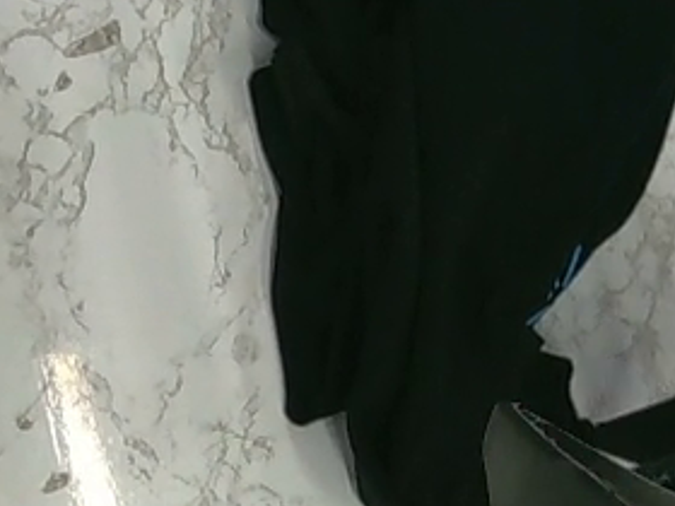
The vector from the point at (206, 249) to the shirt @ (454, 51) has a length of 12.3 cm.
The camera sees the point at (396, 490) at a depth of 37.9 cm.
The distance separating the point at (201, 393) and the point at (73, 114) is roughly 11.9 cm.
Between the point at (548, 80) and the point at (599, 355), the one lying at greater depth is the point at (599, 355).
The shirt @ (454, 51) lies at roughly 37.8 cm from the camera.
